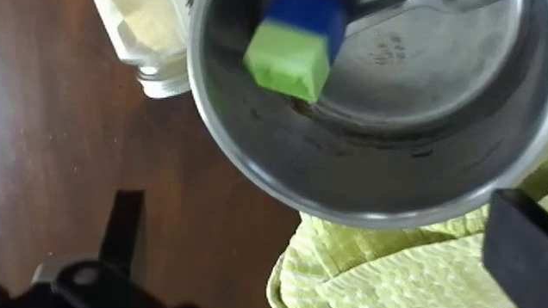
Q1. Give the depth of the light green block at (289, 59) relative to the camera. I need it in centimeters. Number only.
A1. 28.7

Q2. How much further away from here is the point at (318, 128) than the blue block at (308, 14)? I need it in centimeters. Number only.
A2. 4.4

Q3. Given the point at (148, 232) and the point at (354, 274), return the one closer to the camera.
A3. point at (354, 274)

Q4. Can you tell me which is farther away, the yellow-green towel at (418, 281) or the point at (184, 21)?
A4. yellow-green towel at (418, 281)

